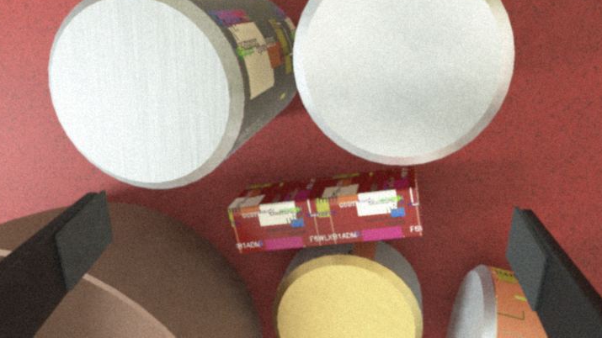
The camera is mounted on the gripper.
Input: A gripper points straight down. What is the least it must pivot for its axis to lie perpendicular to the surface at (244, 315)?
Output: ~78 deg
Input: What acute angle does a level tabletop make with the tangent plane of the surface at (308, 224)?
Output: ~0 deg
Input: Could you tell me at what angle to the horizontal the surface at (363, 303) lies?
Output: ~0 deg
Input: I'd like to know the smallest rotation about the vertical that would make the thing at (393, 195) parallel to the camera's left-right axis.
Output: ~11 deg
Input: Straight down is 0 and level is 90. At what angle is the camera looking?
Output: ~23 deg
